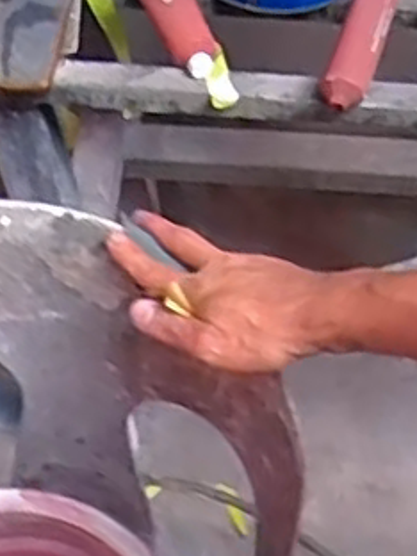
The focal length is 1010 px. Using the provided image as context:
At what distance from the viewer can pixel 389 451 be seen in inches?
57.25

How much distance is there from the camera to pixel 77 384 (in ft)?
2.618

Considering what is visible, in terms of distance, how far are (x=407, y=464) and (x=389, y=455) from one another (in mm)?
28

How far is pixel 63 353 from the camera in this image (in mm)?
769

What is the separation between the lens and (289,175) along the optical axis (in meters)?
1.255

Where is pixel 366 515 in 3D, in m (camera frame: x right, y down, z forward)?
(0.212, 0.315, 1.399)

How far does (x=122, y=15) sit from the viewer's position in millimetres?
840

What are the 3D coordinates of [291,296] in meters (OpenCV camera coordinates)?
(0.048, 0.010, 0.586)

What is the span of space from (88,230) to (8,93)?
6.38 inches

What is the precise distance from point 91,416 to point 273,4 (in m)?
0.362

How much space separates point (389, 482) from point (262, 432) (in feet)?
2.582

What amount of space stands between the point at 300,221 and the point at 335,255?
4.34 inches

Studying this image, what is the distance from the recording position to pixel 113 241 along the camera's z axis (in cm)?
66.6

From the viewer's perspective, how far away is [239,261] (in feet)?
2.026

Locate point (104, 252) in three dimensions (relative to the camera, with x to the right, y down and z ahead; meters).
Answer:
(-0.070, -0.018, 0.677)

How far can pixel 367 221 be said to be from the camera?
137.3 centimetres

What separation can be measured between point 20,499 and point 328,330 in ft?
1.060

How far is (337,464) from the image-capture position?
1424 mm
